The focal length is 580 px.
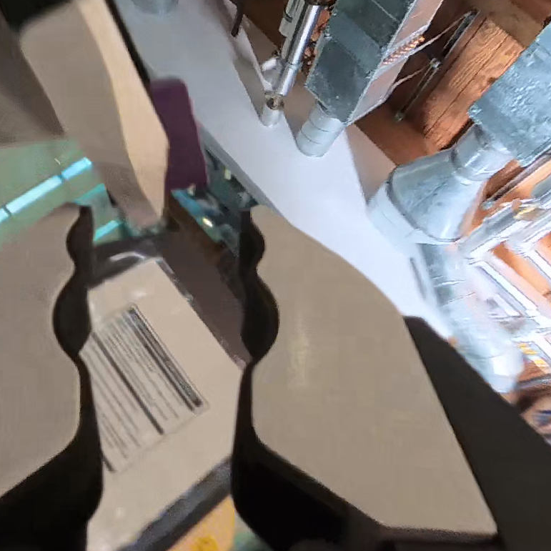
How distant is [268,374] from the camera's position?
8.4 cm

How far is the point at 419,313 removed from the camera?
3.179m

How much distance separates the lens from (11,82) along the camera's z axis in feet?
0.324

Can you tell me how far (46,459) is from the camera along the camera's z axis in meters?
0.068

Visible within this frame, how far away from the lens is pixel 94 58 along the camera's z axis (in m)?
0.095

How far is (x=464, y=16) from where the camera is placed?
2.819 meters

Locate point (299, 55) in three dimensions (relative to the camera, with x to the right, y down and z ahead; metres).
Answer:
(0.084, -1.085, 2.821)

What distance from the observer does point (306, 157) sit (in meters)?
3.360

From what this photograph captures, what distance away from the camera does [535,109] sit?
7.246 feet

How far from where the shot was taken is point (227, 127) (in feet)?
10.881
